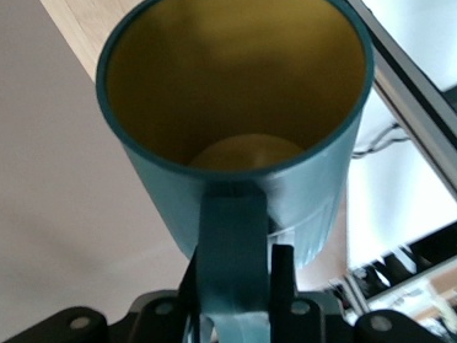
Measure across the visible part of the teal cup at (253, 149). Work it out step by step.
True span: about 7.0 cm
Endpoints: (152, 201), (367, 92)
Span in pixels = sqrt((367 - 152)^2 + (201 - 92)^2) = 241 px
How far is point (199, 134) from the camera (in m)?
0.21
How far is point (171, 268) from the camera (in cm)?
101.6
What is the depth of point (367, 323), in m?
0.11
